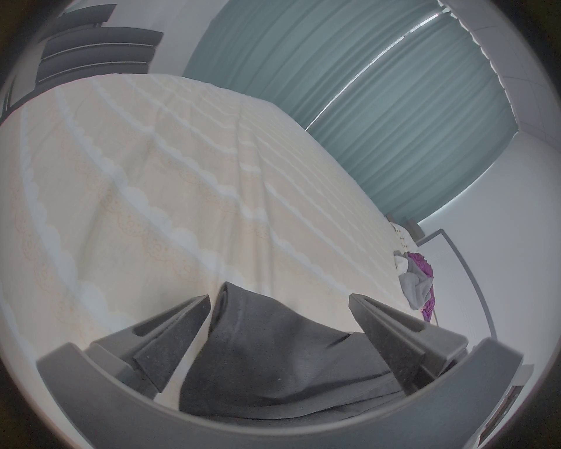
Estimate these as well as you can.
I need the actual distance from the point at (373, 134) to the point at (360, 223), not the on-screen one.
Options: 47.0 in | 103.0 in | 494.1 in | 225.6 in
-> 47.0 in
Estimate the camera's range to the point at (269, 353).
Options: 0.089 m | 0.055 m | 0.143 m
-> 0.089 m
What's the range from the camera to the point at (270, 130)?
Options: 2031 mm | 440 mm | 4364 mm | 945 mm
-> 440 mm
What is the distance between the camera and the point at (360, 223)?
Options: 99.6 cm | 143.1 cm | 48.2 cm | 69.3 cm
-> 48.2 cm
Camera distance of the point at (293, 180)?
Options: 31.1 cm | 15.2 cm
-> 31.1 cm
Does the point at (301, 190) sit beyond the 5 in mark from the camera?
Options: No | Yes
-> Yes
